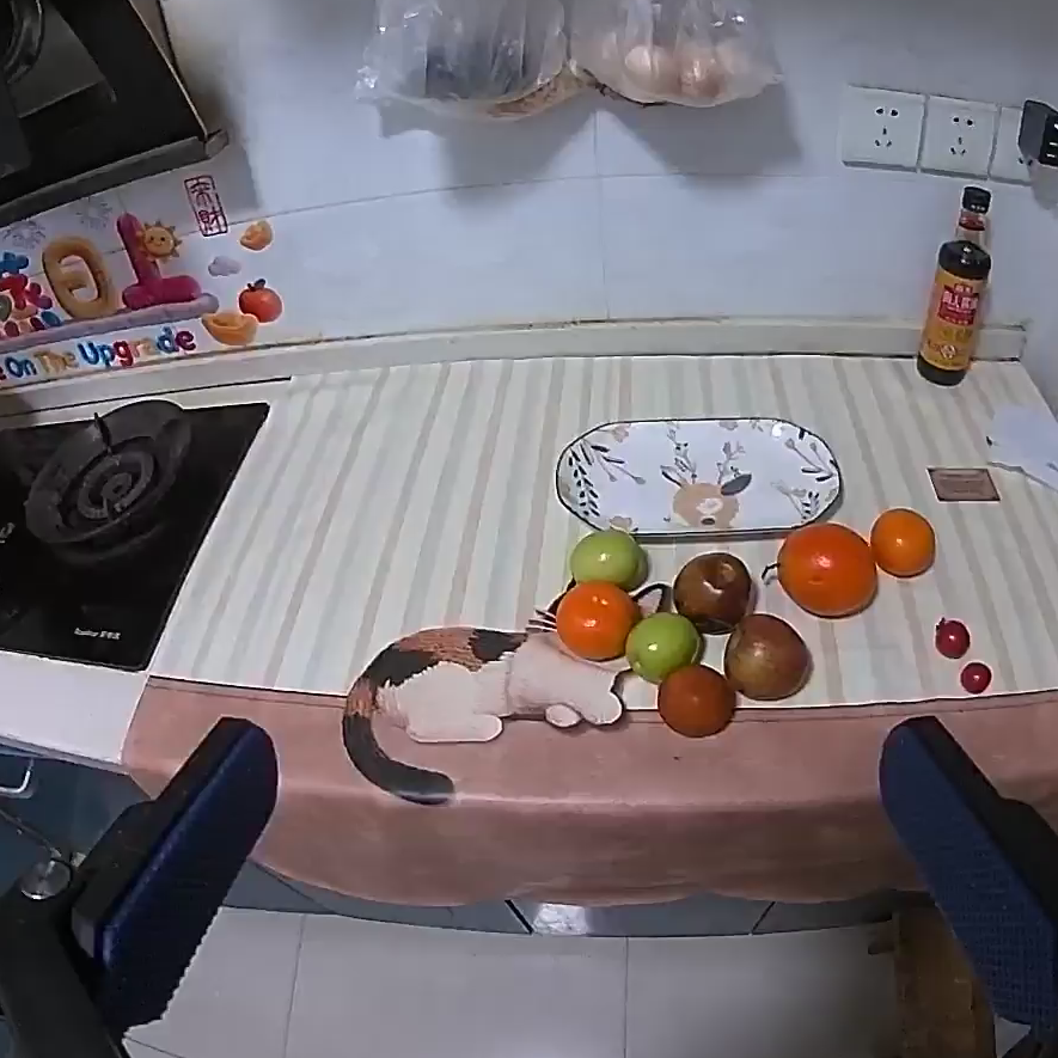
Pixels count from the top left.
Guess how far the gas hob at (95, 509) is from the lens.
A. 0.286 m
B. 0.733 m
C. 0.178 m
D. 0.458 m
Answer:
B
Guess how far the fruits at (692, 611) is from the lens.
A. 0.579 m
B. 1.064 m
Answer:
A
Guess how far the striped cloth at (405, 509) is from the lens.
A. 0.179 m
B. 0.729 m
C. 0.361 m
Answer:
B
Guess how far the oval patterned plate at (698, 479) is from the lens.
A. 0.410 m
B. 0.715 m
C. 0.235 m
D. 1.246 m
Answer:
B
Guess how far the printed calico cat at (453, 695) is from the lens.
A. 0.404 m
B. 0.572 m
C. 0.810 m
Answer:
B
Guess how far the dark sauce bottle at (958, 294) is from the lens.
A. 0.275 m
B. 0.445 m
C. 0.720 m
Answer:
C
